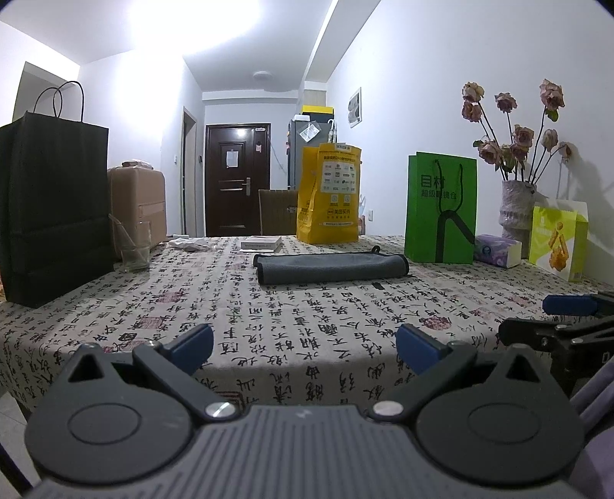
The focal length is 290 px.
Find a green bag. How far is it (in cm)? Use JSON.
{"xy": [441, 209], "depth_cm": 63.0}
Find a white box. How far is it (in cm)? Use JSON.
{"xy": [261, 243], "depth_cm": 75.9}
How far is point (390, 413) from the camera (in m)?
0.057
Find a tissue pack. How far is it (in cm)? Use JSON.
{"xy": [497, 250], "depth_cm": 60.9}
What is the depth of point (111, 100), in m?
2.327
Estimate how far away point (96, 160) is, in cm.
44.8
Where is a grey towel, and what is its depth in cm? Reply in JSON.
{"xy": [332, 268], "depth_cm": 50.9}
